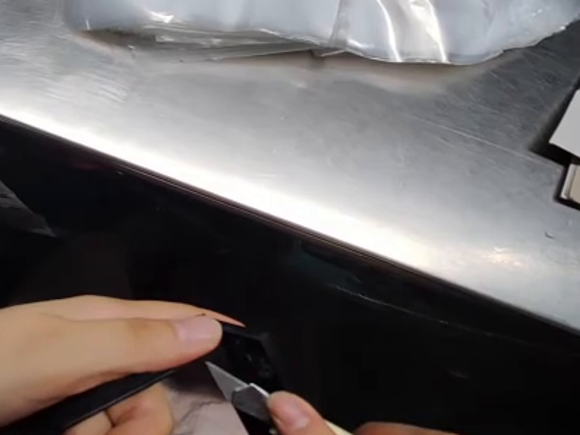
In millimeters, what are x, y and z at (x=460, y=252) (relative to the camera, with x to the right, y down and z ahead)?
(61, 17, 217)

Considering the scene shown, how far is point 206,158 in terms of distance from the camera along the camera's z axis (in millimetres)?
189

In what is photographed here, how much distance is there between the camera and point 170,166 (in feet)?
0.597

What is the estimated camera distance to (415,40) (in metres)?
0.228

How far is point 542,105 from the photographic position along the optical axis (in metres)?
0.259

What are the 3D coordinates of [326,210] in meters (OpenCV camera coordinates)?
(0.013, -0.004, 0.202)

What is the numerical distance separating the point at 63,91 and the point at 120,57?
3.6 centimetres

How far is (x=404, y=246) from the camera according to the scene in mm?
209

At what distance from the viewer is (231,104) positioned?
0.666 feet

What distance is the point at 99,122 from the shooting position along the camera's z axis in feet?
0.577

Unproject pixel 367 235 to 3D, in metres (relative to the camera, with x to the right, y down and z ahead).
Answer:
(0.028, 0.009, 0.205)

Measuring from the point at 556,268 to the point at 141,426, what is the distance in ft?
0.586

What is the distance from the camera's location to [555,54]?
0.278m

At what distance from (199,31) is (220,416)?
1.366 feet

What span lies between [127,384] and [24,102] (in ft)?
0.485

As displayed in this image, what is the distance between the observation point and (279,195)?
196 mm
